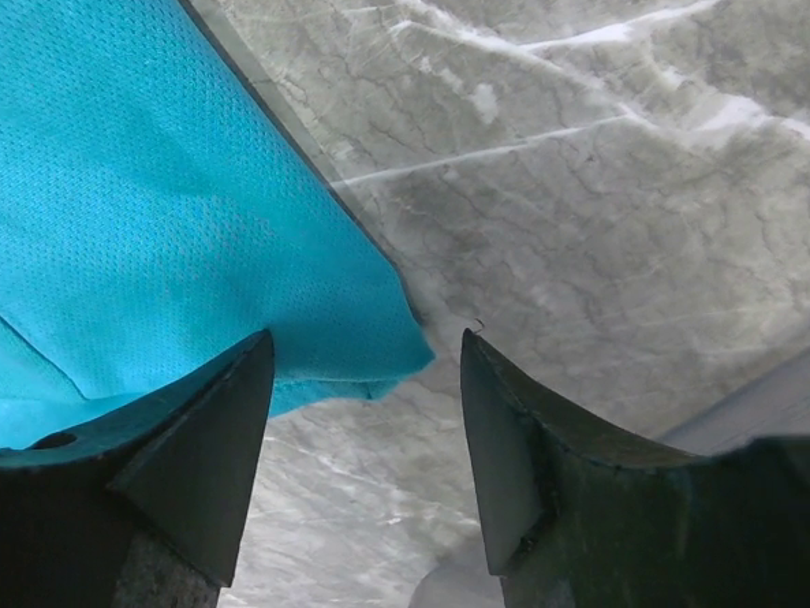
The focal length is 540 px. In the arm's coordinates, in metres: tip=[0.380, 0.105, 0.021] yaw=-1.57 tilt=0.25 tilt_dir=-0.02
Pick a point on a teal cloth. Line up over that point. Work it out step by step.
Teal cloth: pixel (131, 224)
Where the gripper would land: (364, 334)
Gap right in the image ≈ -0.056 m
Gap up in the image ≈ 0.037 m
Image right, in the arm's axes = (cos(yaw), sin(yaw)) = (cos(-1.57), sin(-1.57)) = (0.001, -1.000)
Image up, in the arm's axes = (-sin(yaw), cos(yaw)) = (1.000, 0.001)
Move = gap right × image right + gap up × image up = -0.056 × (0.001, -1.000) + 0.037 × (1.000, 0.001) = (0.037, 0.056) m
Goal = tip + move = (0.380, 0.105) + (0.037, 0.056) = (0.417, 0.161) m
Distance to move = √(0.037² + 0.056²) = 0.067 m
Already lined up (within 0.02 m)? 0.067 ≥ 0.02, so no
